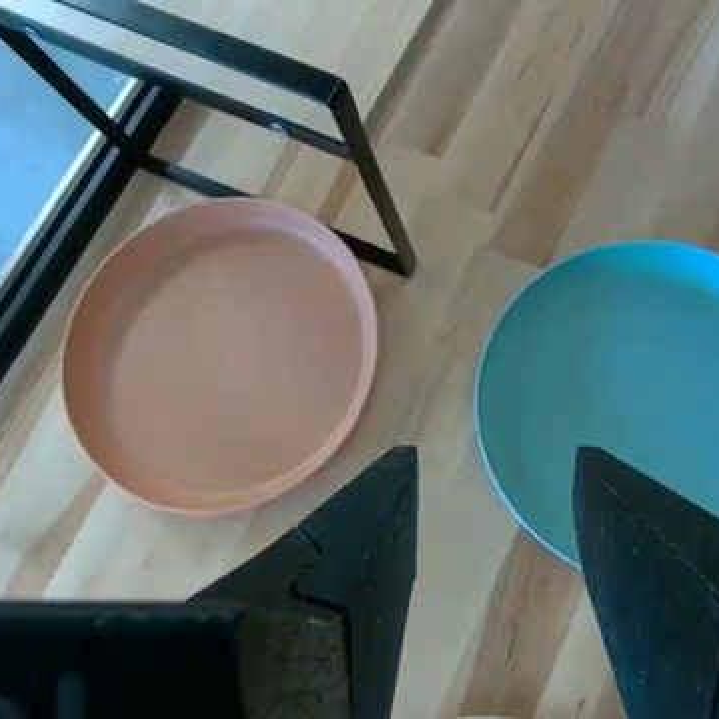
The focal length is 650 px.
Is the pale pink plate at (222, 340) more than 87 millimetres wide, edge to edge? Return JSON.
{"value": true}
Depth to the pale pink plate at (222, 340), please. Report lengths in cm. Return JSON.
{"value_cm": 38.9}
